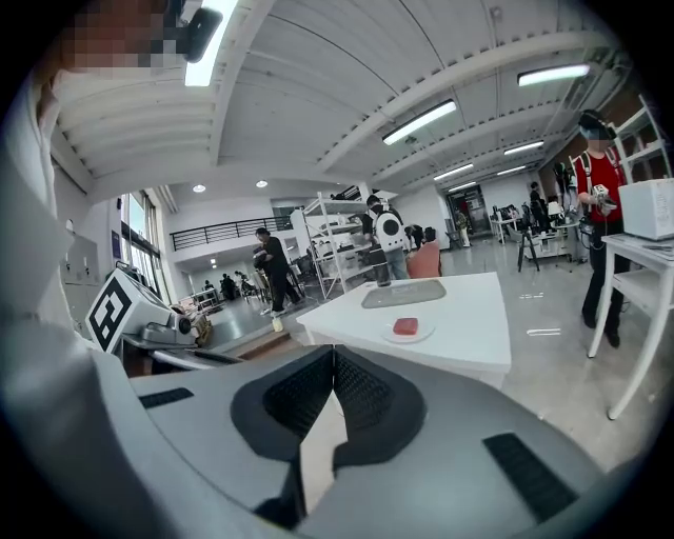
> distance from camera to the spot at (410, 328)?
approximately 0.39 metres
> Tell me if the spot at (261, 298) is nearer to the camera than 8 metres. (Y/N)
Y
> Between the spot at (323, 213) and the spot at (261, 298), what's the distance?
approximately 2.85 metres
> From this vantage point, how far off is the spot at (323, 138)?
approximately 2.21 metres
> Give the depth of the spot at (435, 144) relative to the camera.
approximately 2.72 metres
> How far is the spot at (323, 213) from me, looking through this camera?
approximately 2.32 metres
